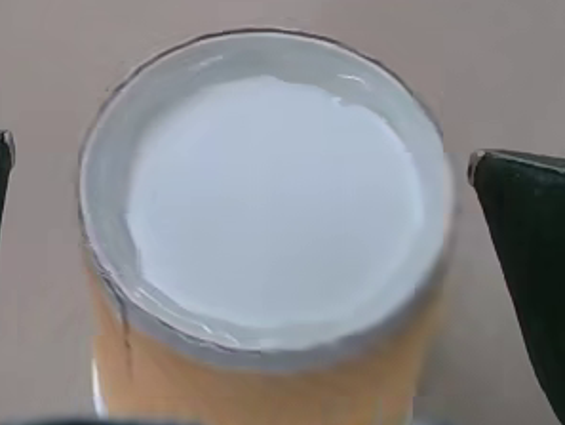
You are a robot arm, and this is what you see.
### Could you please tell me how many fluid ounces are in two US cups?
16 US fluid ounces

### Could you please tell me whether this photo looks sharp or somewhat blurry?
The photo looks somewhat blurry, with soft details.

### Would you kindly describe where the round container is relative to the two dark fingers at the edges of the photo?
The round container is between the two dark fingers.

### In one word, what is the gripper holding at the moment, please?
Nothing

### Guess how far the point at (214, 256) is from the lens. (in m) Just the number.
0.101

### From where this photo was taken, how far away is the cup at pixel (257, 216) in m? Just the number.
0.105

